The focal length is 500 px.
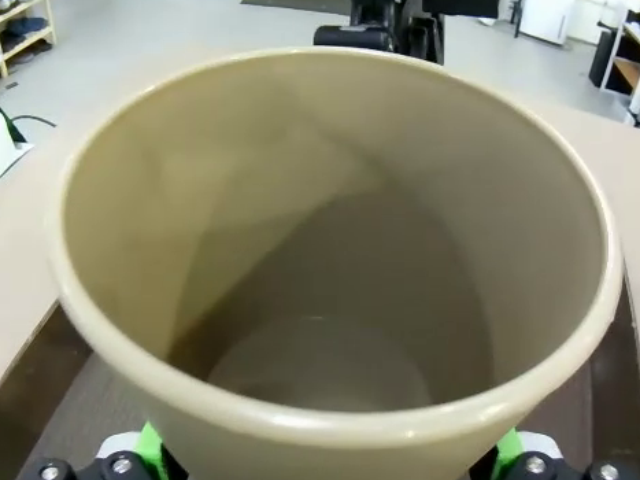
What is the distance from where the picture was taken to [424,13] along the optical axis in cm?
22.0

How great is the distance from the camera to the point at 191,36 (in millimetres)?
2772

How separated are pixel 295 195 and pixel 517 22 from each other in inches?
141.34

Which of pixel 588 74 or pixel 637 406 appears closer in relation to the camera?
pixel 637 406

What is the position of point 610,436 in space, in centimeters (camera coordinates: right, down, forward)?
(13.2, 8.9, 18.6)

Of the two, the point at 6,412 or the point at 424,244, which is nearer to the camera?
the point at 424,244

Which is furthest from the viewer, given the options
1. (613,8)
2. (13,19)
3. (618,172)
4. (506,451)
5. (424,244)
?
(613,8)

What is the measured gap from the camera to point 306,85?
115 mm

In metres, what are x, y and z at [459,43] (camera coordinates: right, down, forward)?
(0.875, -1.234, 2.868)

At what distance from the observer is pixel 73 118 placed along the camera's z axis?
1.324 feet

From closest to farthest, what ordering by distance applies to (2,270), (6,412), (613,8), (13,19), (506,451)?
(506,451)
(6,412)
(2,270)
(13,19)
(613,8)

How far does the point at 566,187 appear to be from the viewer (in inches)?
3.39

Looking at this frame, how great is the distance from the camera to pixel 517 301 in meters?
0.102

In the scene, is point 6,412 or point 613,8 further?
point 613,8

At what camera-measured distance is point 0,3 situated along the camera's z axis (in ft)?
7.316

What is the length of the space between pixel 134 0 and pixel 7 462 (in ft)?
13.005

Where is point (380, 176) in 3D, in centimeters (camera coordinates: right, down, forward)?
(1.5, -1.6, 12.6)

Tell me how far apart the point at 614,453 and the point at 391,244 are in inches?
5.93

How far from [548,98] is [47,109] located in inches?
101.68

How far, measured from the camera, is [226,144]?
0.115 metres

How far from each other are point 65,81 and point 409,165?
275.8cm

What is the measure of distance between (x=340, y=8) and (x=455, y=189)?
3.463m

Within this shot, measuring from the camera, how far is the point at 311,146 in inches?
4.86
